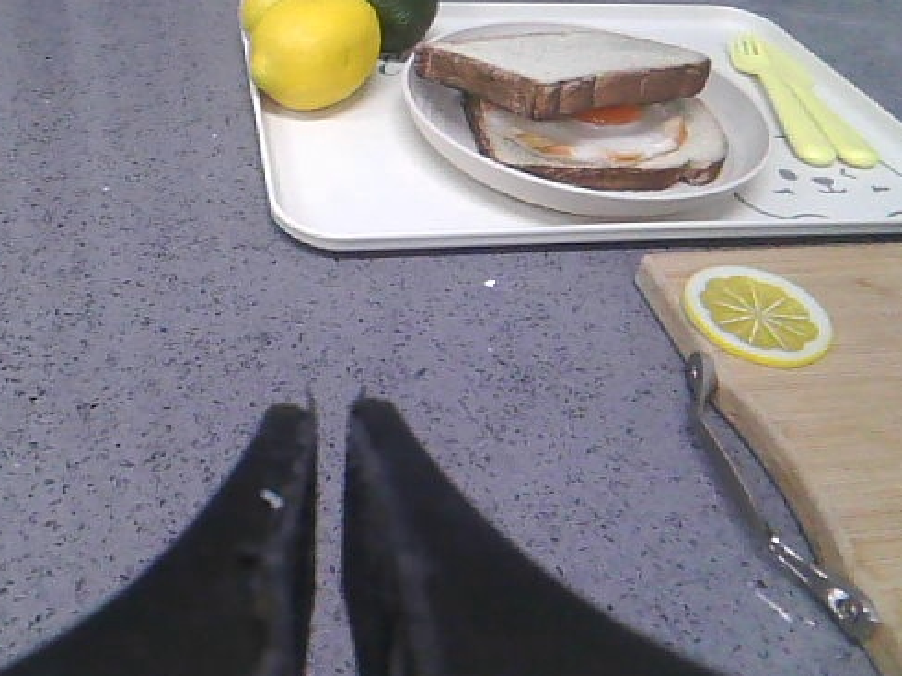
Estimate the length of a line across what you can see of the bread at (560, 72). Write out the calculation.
Actual span ~ 15.2 cm
Opposite edges: (416, 72), (707, 72)
Span in pixels = 707 - 416 = 291 px
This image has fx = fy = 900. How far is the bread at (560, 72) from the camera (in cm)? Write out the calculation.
Depth = focal length * actual span / span in pixels = 900 * 15.2 / 291 = 47.0 cm
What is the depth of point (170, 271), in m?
0.399
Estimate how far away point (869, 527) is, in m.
0.299
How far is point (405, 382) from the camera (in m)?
0.355
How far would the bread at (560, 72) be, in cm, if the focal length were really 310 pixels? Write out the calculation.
Depth = focal length * actual span / span in pixels = 310 * 15.2 / 291 = 16.2 cm
